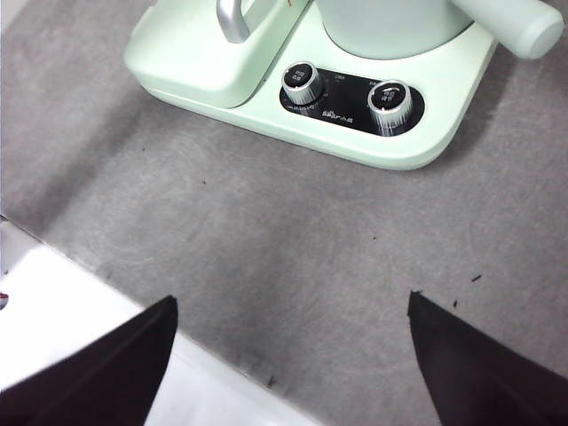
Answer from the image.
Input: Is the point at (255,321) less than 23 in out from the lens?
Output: Yes
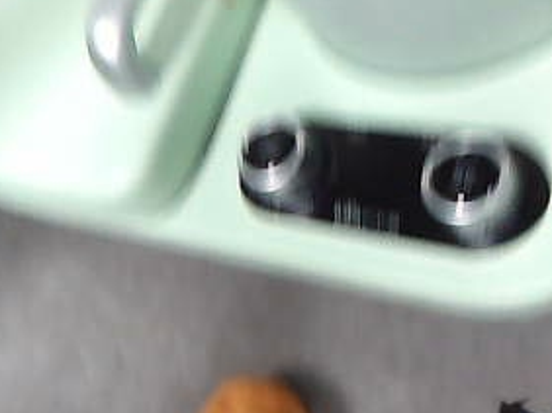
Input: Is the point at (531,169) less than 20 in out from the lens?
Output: Yes
